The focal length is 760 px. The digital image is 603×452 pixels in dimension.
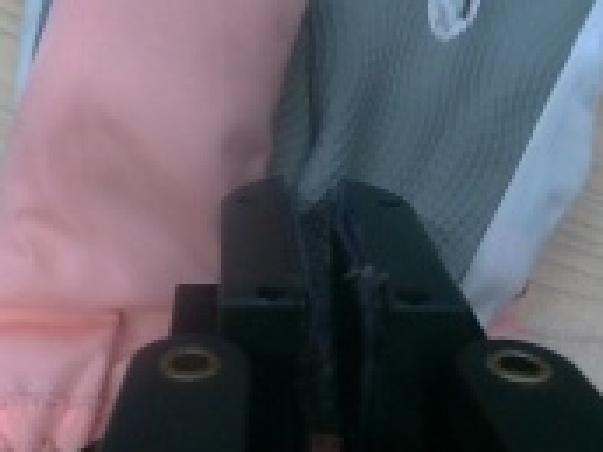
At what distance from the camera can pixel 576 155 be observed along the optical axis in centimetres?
11.8

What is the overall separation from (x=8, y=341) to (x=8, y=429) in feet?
0.046

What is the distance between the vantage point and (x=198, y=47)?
4.50 inches

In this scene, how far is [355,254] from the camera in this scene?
89 millimetres

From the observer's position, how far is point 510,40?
0.124m

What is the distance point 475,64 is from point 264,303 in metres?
0.066

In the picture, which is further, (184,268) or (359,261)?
(184,268)

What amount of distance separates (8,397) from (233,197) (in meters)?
0.042

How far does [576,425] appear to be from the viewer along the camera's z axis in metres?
0.065

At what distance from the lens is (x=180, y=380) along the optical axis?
0.069 meters

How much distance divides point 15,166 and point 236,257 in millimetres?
51

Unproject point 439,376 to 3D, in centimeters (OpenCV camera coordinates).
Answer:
(1.4, 1.5, 7.7)

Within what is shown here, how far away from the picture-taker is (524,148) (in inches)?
4.46

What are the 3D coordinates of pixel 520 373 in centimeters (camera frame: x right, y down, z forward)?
(2.0, 1.4, 7.4)

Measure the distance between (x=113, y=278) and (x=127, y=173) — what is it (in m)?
0.016

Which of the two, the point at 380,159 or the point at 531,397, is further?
the point at 380,159

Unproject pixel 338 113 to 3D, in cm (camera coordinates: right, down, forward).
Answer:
(0.6, -1.9, 12.7)

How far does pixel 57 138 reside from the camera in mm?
114

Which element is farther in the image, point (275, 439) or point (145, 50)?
point (145, 50)

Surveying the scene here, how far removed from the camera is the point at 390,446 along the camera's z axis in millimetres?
80
